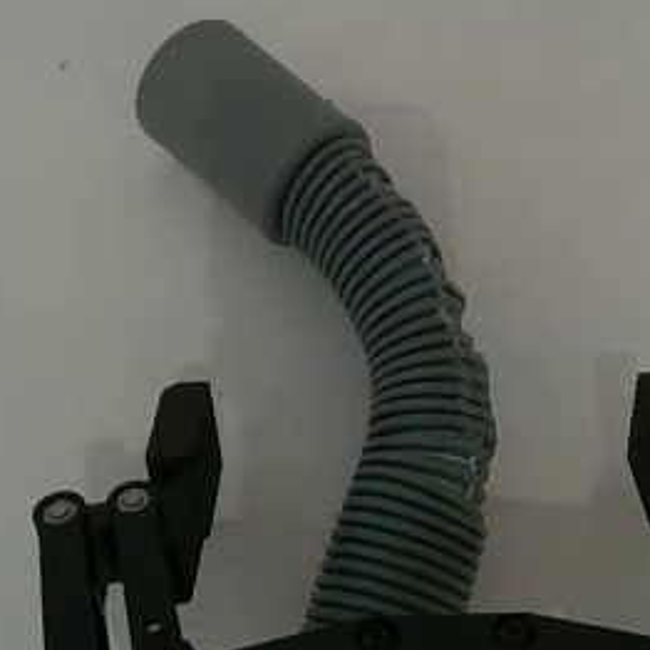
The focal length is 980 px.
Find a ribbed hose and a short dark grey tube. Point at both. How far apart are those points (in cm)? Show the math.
Ribbed hose: at (408, 539), depth ≈ 15.8 cm
Short dark grey tube: at (219, 100), depth ≈ 18.5 cm
Gap in the image plane ≈ 8.4 cm
Depth gap = 18.5 − 15.8 = 2.7 cm
Distance = √(gap in the image plane² + depth gap²) = √(8.4² + 2.7²) = 8.8 cm
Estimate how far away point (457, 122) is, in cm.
22.3
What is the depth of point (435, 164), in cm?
21.8
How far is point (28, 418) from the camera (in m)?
0.193
